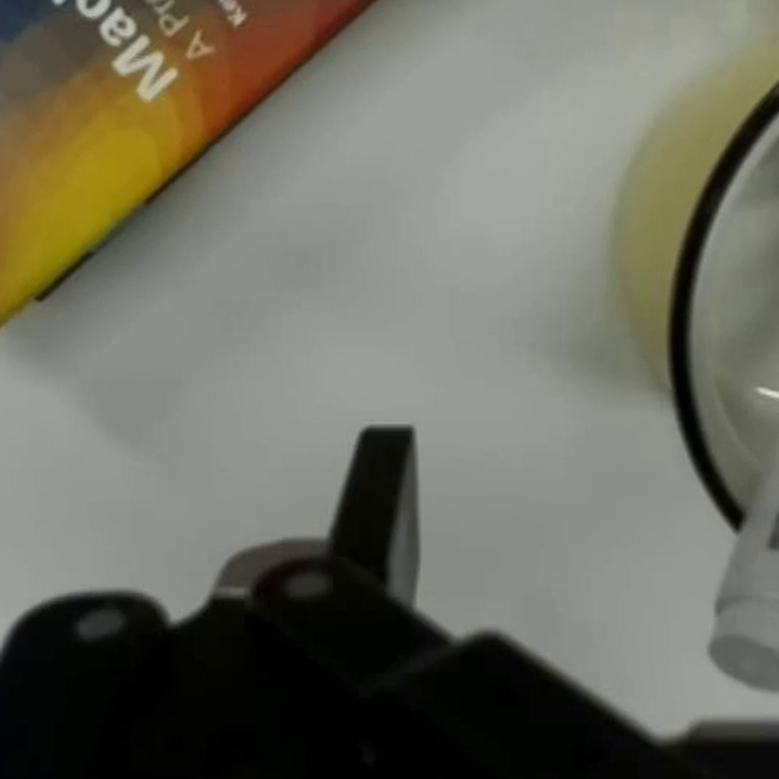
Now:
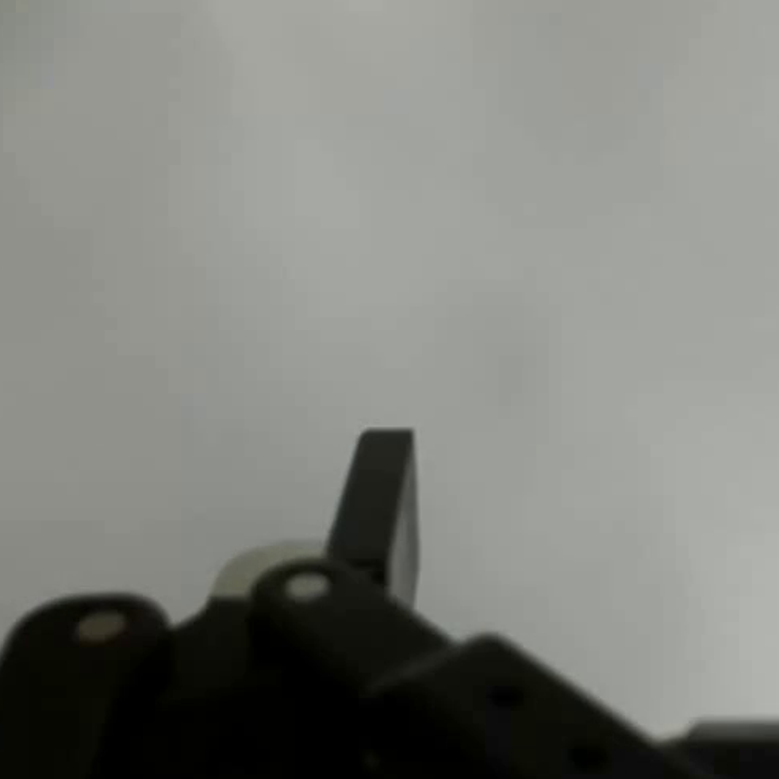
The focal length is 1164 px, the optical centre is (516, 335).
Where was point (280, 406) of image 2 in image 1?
out of view
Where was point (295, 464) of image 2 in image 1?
out of view
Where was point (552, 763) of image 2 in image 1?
on the gripper
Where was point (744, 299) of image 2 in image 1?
out of view
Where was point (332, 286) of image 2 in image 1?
out of view
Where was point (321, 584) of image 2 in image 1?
on the gripper
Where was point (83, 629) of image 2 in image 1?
on the gripper
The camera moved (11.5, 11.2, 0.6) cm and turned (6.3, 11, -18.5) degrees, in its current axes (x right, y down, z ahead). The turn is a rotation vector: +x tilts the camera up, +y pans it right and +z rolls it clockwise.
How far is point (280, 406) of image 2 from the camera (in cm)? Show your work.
Same point in image 1: out of view, so can't triangulate
Depth by eye ≈ 27.8 cm
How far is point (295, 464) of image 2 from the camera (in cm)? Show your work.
Same point in image 1: out of view, so can't triangulate
Depth by eye ≈ 28.1 cm
